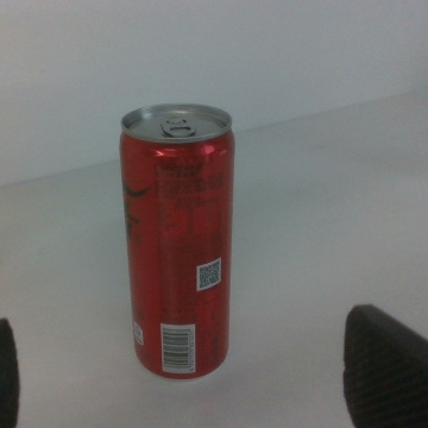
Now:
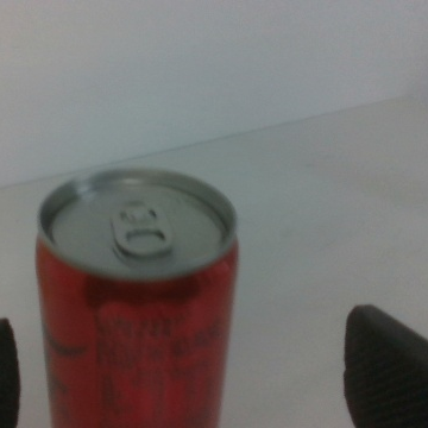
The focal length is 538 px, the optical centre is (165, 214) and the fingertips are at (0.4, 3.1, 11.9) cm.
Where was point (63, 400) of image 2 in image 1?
[136, 227]
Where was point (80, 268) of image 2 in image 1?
[143, 139]
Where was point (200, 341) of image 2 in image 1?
[213, 185]
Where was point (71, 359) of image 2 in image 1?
[141, 198]
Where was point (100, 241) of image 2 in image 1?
[155, 132]
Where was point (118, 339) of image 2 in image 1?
[166, 179]
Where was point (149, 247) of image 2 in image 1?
[181, 133]
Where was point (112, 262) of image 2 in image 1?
[161, 137]
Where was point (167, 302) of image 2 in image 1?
[192, 156]
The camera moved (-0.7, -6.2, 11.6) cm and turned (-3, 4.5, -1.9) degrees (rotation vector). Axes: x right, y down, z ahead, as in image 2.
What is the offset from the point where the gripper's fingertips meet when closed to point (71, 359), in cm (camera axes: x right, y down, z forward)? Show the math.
In image 1: (141, 198)
Lens distortion: small
Corrected for the turn = (141, 198) rotated by (3, -4.5, 1.9) degrees = (99, 168)
Shift in y = 168 − 359 = -191 px
Pixels from centre = 168 − 214 = -46 px
Depth = (focal length × move down − pixels from centre × move ahead) ÷ shift = (538 × (-6.2) − (-46) × 11.6) ÷ (-191) = (-3335.6 − (-533.6)) ÷ (-191) = -2802 ÷ (-191) = 14.7 cm
Right of the camera = (x − centre x) × depth ÷ focal length = (71 − 165) × 14.7 ÷ 538 = -2.6 cm
Down from the camera = (y − centre y) × depth ÷ focal length = (359 − 214) × 14.7 ÷ 538 = 4.0 cm
Offset = (right, down, depth) − fingertips = (-2.6, 4.0, 14.7) − (0.4, 3.1, 11.9) = (-3.0, 0.9, 2.8) cm
Between the fingers? no
